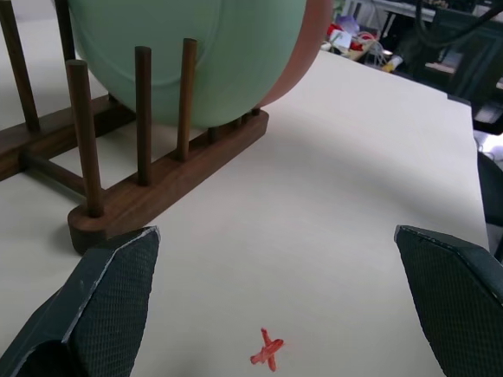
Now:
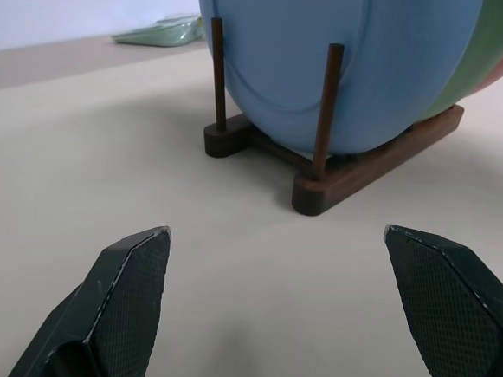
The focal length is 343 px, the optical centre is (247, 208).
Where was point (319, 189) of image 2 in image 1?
[98, 229]
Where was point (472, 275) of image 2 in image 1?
on the gripper
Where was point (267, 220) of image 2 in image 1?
[34, 275]
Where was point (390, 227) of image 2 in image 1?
on the gripper
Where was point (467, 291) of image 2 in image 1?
on the gripper
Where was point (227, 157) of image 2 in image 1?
out of view
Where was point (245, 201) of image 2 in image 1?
[8, 251]
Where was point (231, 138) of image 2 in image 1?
out of view
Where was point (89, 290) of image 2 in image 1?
on the gripper
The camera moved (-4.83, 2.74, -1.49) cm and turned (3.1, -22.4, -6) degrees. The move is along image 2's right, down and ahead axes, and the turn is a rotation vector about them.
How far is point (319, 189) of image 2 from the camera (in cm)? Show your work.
Same point in image 1: (98, 229)
Lens distortion: small
With the camera's turn undone = (98, 229) rotated by (-3.1, 22.4, 6) degrees = (238, 238)
Parallax in x = 238 − 319 = -81 px
Pixels from centre = 238 − 247 = -9 px
Depth = (focal length × move right − pixels from centre × move ahead) / parallax = (343 × (-4.83) − (-9) × (-1.49)) / (-81) = (-1656.69 − 13.41) / (-81) = -1670.1 / (-81) = 20.6 cm
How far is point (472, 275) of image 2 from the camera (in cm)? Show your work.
Same point in image 1: it moves with the camera, so can't triangulate
Estimated depth ≈ 6.8 cm
